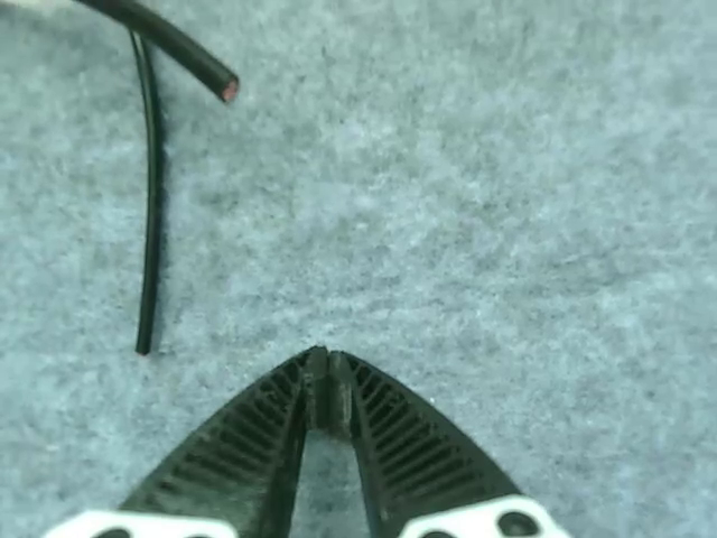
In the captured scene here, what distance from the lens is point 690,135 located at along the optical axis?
11.8cm

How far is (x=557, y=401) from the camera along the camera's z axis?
120 millimetres

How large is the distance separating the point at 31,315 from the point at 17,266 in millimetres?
13

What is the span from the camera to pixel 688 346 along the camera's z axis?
11.8 centimetres

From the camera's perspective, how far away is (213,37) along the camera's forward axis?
124 millimetres

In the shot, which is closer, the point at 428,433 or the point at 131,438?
the point at 428,433

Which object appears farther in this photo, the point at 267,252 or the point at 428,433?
the point at 267,252

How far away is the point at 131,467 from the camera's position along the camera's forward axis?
0.13 m

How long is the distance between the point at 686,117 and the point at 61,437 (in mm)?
170

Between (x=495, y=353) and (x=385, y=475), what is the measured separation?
0.152 ft

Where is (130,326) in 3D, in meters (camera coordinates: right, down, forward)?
(-0.060, 0.014, 0.126)

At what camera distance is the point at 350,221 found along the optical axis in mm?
122

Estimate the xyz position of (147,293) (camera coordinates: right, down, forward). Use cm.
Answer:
(-5.4, 0.6, 12.3)

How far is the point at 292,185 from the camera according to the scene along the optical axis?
0.403 feet

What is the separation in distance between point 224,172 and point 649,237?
4.02 inches

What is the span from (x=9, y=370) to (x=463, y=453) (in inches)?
4.48

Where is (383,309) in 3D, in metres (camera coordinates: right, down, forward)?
(0.003, 0.010, 0.122)

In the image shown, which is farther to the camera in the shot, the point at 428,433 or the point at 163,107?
the point at 163,107

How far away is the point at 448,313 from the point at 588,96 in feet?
0.20

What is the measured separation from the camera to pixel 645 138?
0.387 ft

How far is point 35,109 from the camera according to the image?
12.6cm
